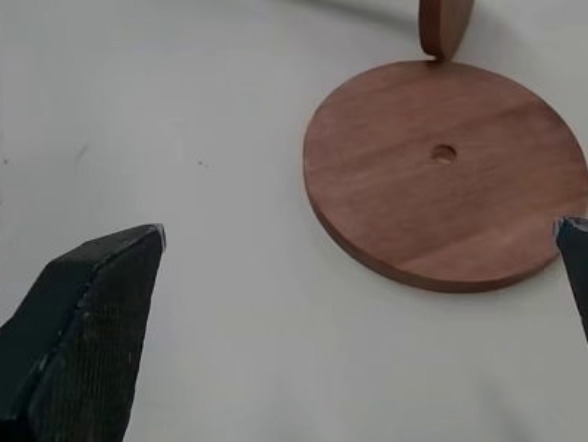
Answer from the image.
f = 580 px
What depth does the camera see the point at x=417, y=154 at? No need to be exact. 27 cm
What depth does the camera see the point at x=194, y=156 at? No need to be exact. 29 cm
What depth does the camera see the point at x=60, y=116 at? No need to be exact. 31 cm
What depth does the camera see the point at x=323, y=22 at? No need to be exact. 35 cm
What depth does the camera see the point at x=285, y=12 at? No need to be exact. 35 cm
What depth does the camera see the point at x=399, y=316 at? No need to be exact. 24 cm
